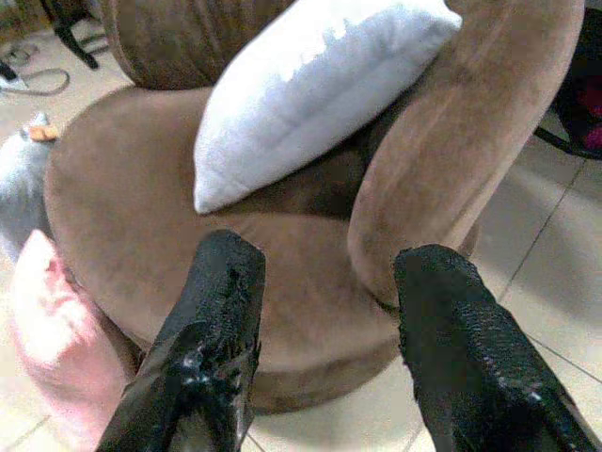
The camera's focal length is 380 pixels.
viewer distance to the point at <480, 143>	0.364 meters
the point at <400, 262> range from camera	0.103 meters
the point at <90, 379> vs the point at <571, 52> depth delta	0.126 meters
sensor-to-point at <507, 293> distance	0.948 meters
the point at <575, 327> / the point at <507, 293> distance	0.153 meters
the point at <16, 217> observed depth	0.676 meters
